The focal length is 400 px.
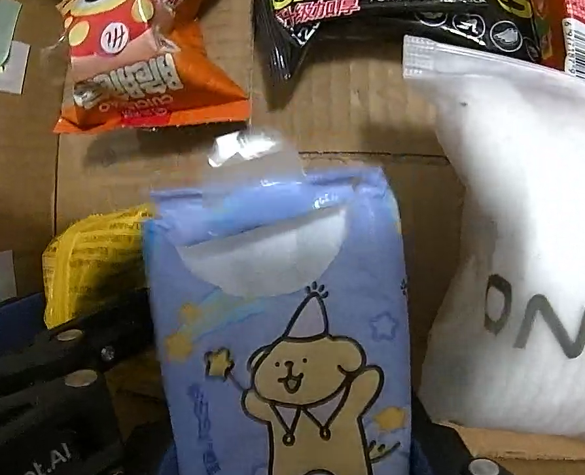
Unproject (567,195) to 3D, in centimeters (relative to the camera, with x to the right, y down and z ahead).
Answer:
(5.7, -1.1, 7.0)

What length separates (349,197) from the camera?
84mm

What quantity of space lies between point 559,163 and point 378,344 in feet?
0.185

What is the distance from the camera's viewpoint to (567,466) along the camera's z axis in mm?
113

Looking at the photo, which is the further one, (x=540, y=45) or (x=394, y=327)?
(x=540, y=45)

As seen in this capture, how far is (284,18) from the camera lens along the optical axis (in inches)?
4.78

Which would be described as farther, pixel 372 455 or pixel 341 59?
pixel 341 59

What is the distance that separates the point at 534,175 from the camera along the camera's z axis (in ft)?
0.244

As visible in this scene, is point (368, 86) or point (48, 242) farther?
point (48, 242)

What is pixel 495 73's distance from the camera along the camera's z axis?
0.084 meters

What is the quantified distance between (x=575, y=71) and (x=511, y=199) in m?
0.053

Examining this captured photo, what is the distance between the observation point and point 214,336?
0.270 ft

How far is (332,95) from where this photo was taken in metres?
0.141

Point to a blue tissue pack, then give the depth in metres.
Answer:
(289, 365), 0.081 metres

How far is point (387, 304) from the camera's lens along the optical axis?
8.2 cm

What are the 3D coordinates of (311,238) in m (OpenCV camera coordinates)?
(0.004, 0.000, 0.082)

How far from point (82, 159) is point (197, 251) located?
13.5 centimetres

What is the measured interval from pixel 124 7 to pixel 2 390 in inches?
4.44
